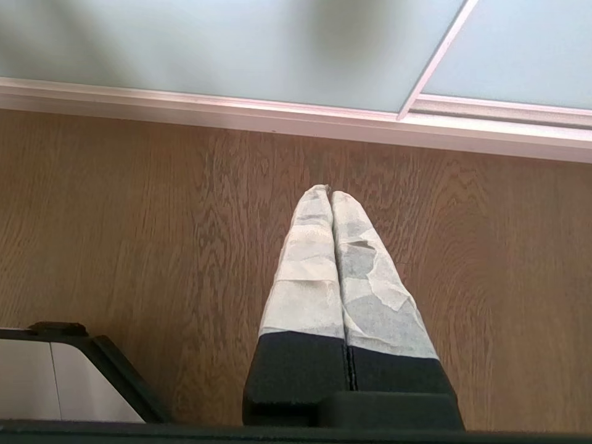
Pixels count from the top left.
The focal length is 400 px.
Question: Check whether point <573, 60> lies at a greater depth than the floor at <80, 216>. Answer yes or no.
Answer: No

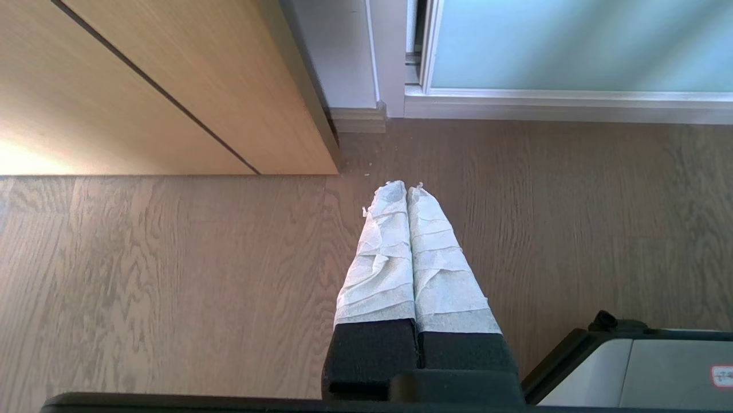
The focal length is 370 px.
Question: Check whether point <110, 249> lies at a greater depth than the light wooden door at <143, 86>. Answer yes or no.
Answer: Yes

